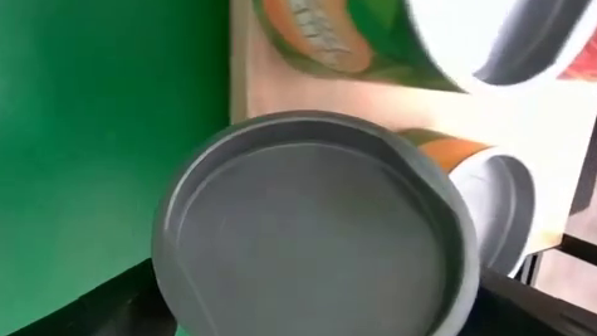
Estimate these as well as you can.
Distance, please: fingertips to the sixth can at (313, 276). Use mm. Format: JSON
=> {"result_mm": 24}
